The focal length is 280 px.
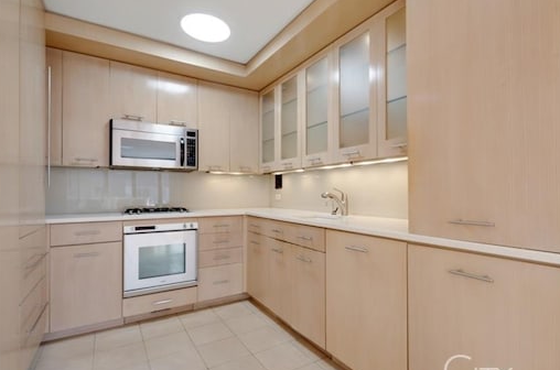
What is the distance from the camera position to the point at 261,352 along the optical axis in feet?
6.51

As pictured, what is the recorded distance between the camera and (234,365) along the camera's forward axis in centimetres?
185

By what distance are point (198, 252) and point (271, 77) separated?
1984mm

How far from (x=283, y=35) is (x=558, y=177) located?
2.13 m

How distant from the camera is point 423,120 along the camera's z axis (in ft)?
4.29

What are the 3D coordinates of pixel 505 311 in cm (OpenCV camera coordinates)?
(81, 45, 97)

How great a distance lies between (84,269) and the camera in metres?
2.28

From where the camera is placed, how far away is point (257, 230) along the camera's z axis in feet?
8.97

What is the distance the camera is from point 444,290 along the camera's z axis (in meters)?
1.16

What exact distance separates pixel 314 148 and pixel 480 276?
1.74 metres

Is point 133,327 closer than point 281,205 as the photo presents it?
Yes

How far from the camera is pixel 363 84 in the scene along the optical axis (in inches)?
81.0

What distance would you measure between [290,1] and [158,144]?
1.70 m

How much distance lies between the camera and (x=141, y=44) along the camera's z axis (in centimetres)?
258

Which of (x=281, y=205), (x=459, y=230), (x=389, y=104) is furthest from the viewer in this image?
(x=281, y=205)

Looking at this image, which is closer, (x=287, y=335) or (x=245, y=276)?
(x=287, y=335)

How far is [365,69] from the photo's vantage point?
2.03 meters

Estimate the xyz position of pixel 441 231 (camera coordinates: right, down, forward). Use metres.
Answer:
(0.71, 0.21, 1.20)

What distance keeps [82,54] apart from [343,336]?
3.15m

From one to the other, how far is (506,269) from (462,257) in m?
0.16

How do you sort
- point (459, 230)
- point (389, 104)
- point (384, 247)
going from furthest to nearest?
point (389, 104) → point (384, 247) → point (459, 230)

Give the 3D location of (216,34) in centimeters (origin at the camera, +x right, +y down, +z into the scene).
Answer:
(-53, -127, 248)

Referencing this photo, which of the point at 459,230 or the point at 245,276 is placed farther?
the point at 245,276
